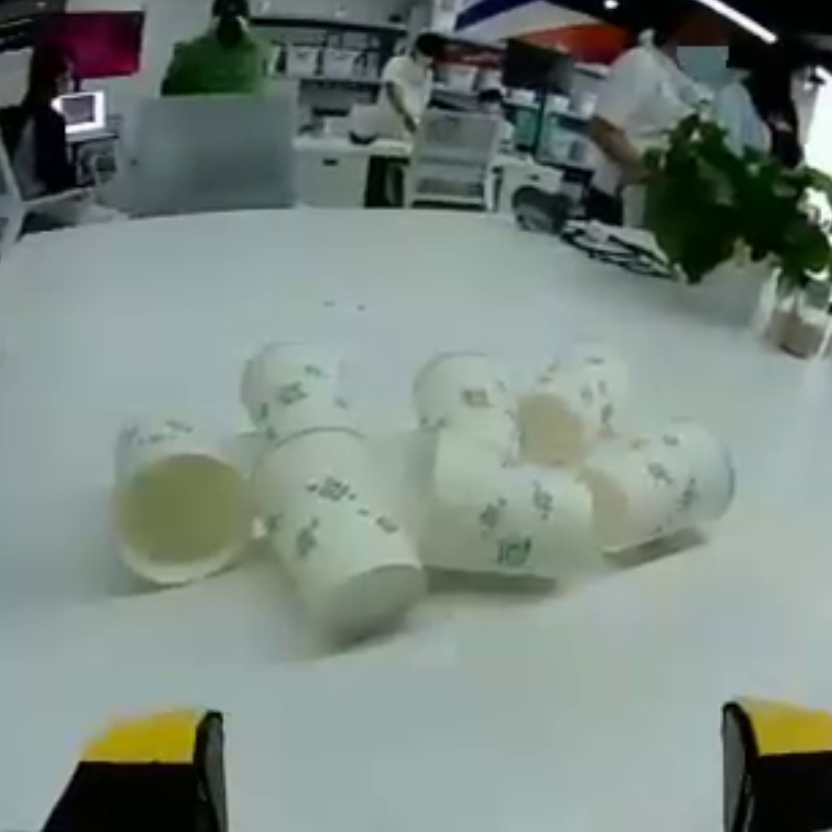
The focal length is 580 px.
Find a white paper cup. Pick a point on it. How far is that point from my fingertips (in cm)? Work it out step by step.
Where the fingertips would meet: at (462, 669), depth ≈ 12.4 cm
White paper cup: at (664, 482), depth ≈ 31.7 cm
Forward = object depth − fingertip depth = 31.7 − 12.4 = 19.3 cm
Right of the fingertips ≈ 11.2 cm
Down from the fingertips ≈ -3.0 cm
Total distance = √(forward² + right² + down²) = √(19.3² + 11.2² + (-3.0)²) = 22.5 cm
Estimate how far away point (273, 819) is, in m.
0.179
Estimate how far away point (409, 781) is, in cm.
20.5
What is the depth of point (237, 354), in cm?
48.4
